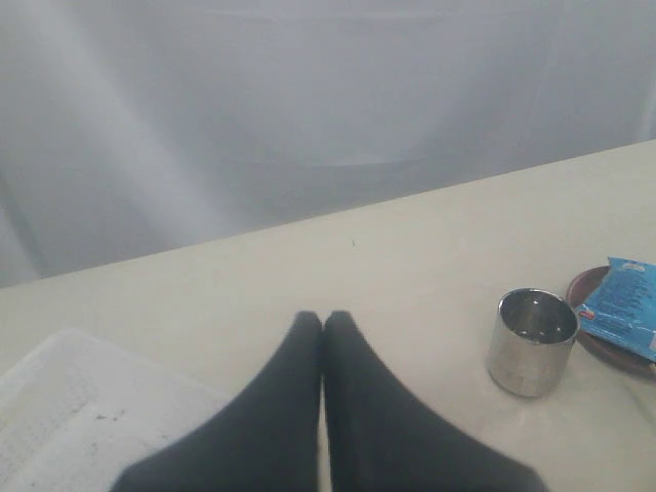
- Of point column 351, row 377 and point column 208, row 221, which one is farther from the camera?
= point column 208, row 221
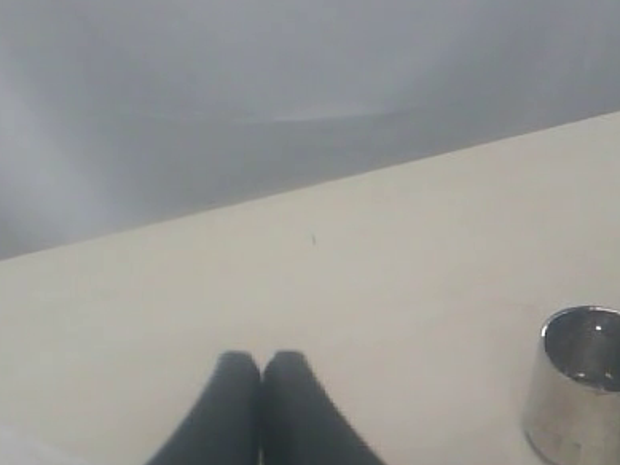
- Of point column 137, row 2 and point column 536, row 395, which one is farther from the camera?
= point column 137, row 2
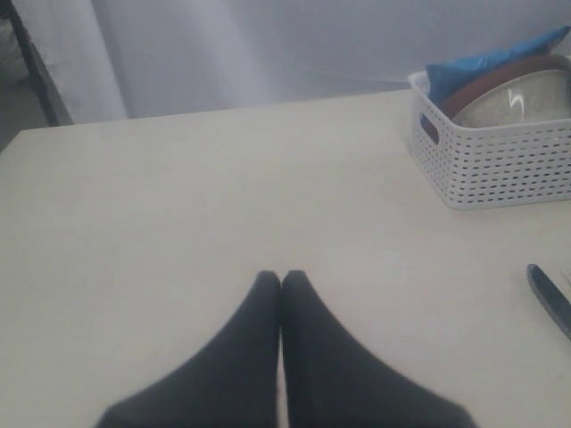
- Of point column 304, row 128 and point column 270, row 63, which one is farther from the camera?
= point column 270, row 63
